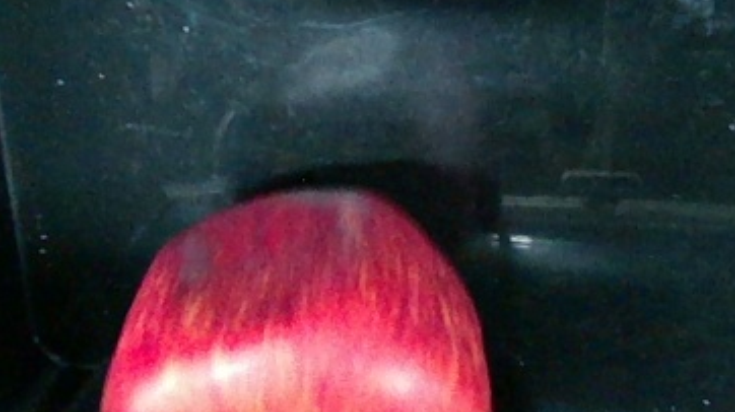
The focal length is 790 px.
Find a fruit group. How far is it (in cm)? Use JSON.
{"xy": [297, 406], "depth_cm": 11.8}
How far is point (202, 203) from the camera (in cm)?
18.5
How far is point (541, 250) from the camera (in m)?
0.178
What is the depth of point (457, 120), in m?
0.168
